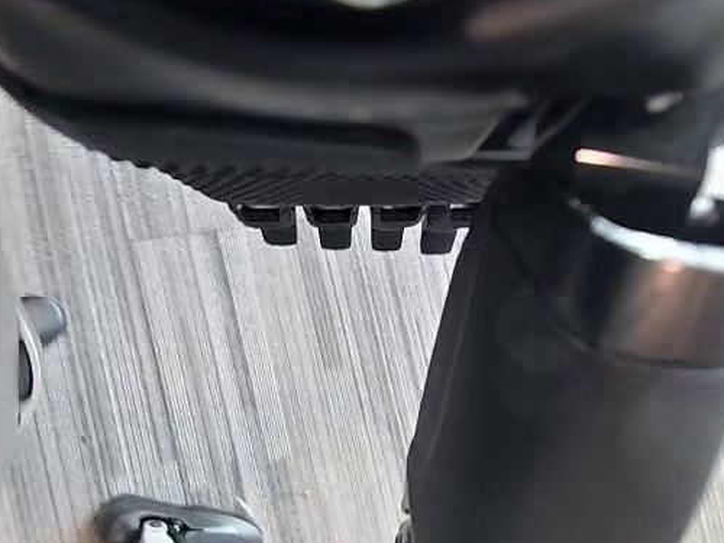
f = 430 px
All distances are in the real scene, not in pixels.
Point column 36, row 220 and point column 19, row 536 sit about 35.4 cm from each other.
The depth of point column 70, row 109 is 5.2 cm.
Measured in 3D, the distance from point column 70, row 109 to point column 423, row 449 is 7.0 cm.
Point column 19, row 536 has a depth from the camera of 45.8 cm.
